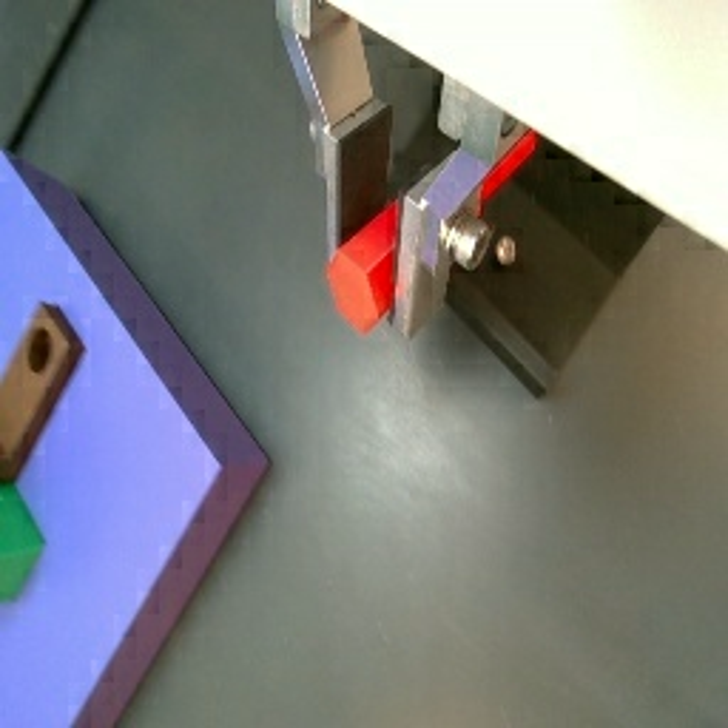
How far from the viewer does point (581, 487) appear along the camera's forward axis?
0.705 feet

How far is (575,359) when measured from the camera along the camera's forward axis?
22.1cm

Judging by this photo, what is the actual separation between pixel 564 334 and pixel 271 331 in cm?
16.4

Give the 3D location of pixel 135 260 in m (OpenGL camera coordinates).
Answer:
(-0.155, 0.056, -0.311)

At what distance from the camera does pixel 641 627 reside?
0.203 metres

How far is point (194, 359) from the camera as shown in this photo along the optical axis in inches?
11.15

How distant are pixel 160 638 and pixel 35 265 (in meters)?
0.185

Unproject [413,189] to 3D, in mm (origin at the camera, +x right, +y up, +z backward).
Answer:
(15, 35, -117)

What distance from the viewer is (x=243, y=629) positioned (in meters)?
0.262

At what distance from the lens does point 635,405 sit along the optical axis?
0.692 ft

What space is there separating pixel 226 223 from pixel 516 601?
238 mm

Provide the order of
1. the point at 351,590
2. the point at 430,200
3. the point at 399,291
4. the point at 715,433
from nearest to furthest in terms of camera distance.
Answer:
the point at 430,200
the point at 399,291
the point at 715,433
the point at 351,590

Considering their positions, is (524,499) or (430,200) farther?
(524,499)

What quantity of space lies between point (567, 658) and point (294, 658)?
143mm

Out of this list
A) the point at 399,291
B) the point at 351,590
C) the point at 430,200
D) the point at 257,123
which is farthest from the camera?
the point at 257,123

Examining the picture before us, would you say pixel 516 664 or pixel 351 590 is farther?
pixel 351 590

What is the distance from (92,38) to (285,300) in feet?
0.786

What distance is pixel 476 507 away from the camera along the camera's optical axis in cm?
22.9

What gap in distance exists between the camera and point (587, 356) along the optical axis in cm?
21.9

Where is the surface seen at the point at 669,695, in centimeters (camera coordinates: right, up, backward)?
(14.0, -11.0, -19.7)

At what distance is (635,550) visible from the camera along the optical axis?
0.206 m

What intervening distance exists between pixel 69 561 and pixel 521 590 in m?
0.238

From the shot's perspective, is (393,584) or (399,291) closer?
(399,291)
